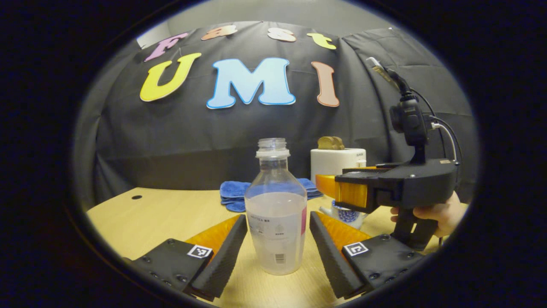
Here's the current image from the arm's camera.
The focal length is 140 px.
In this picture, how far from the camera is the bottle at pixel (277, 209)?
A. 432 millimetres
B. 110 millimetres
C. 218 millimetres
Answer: B
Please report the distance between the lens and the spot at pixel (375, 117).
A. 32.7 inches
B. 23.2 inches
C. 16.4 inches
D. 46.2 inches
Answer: B
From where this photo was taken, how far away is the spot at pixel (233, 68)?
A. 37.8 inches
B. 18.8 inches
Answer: B
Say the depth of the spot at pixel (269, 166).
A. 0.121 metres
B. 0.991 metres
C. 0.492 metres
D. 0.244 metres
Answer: A
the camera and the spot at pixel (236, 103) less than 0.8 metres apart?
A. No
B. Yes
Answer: B
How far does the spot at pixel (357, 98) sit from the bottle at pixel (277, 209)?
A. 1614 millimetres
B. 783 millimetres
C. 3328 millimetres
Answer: B
